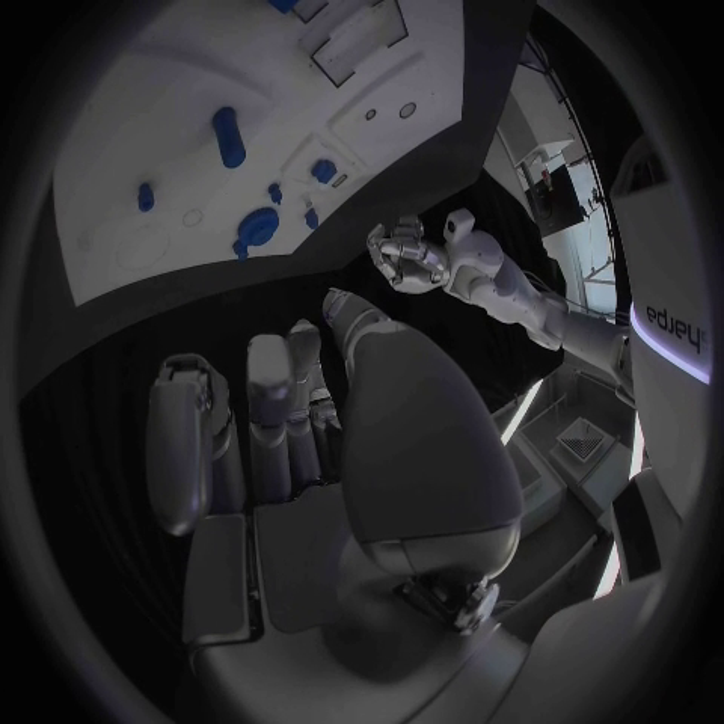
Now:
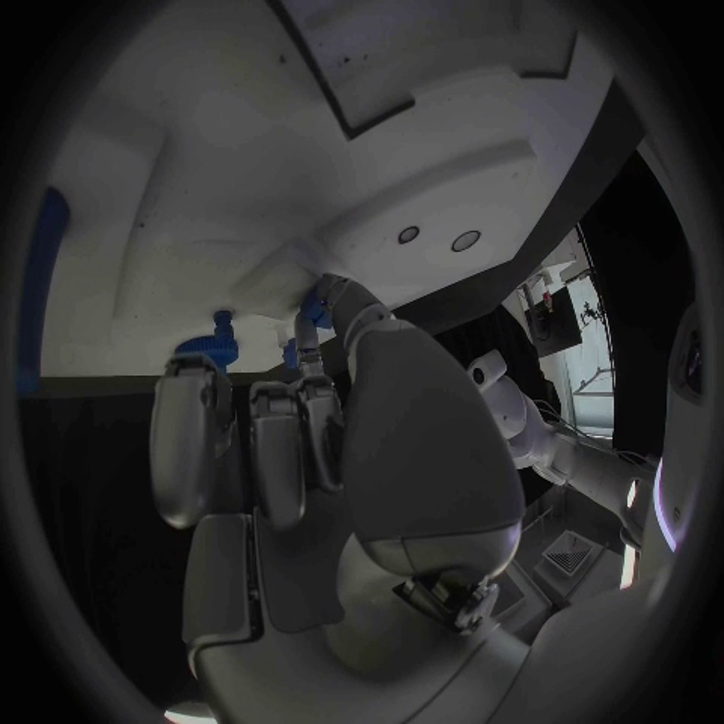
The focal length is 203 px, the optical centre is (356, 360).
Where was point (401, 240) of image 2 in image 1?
[368, 118]
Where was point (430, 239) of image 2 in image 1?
[385, 114]
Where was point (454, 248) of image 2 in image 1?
[402, 115]
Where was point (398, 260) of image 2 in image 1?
[370, 130]
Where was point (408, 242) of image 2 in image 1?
[371, 118]
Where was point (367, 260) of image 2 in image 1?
[352, 134]
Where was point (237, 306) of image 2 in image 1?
[283, 178]
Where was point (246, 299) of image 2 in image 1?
[288, 170]
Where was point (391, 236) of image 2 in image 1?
[361, 117]
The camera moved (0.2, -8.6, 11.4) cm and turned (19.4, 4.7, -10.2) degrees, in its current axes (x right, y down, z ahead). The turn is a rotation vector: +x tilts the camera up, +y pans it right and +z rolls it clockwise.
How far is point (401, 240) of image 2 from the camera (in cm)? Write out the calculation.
In image 1: (368, 118)
Lens distortion: too large to triangulate
Depth ~ 11.3 cm
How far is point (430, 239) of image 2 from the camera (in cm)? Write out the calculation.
In image 1: (385, 114)
Lens distortion: too large to triangulate
Depth ~ 11.7 cm
